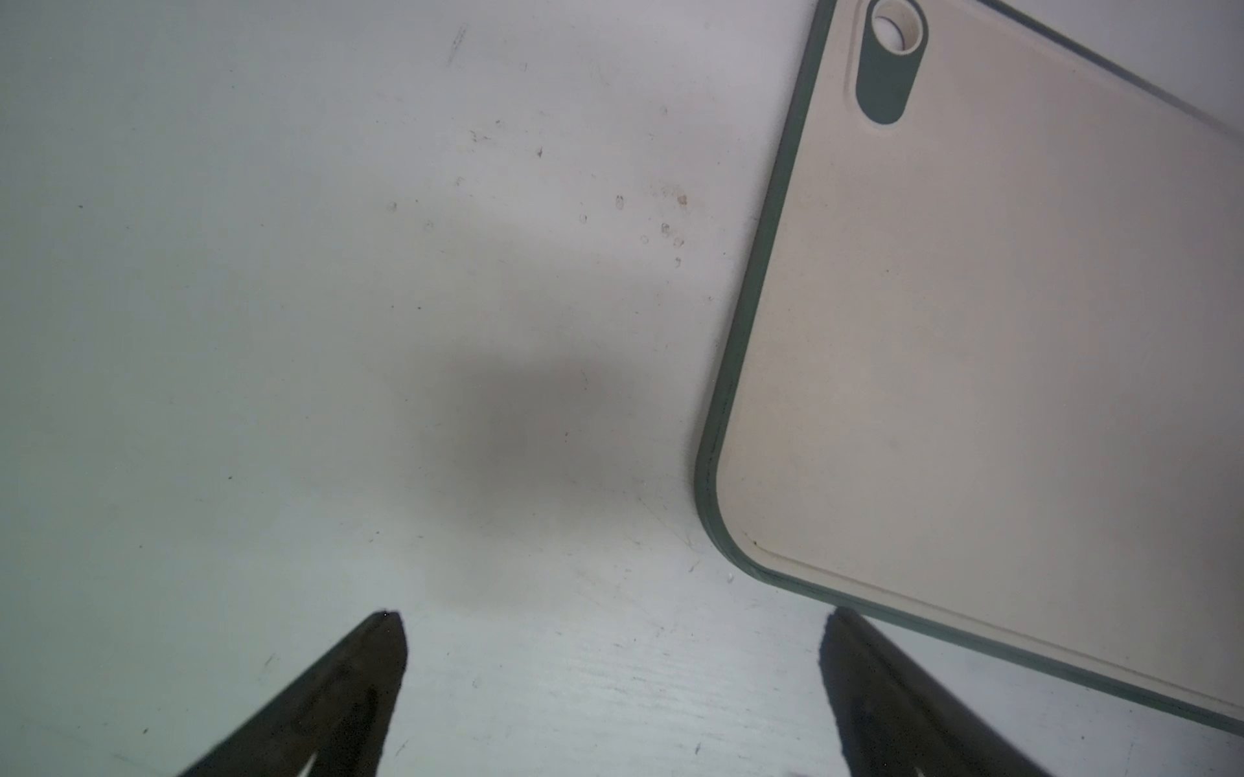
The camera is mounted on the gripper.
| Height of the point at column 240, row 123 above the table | 0.0 centimeters |
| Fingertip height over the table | 7.1 centimeters |
